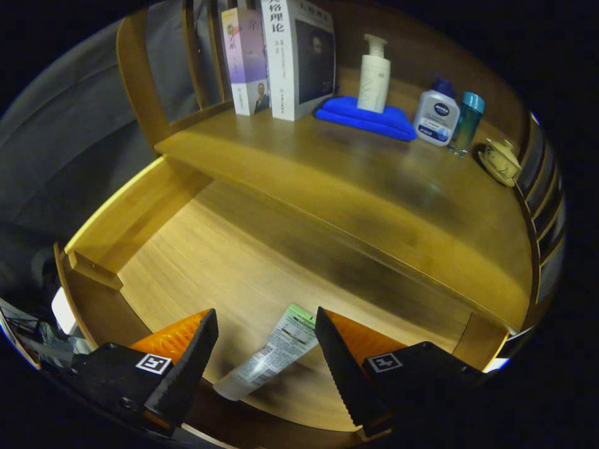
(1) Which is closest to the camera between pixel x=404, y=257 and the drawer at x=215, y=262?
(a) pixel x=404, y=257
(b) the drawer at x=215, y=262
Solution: (a)
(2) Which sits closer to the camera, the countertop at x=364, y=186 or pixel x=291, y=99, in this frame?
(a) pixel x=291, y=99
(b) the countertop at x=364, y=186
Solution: (b)
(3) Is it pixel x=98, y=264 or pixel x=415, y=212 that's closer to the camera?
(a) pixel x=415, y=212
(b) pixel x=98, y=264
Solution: (a)
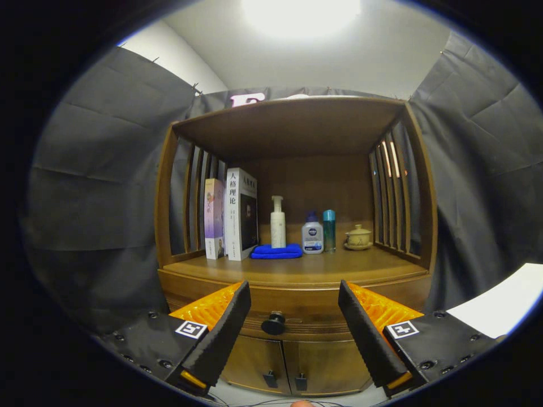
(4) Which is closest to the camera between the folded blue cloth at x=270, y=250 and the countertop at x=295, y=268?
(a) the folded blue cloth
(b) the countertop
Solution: (b)
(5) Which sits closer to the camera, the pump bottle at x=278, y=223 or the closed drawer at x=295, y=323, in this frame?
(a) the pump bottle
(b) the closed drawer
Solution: (b)
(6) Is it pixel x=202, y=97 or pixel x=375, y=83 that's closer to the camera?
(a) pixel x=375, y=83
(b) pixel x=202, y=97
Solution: (b)
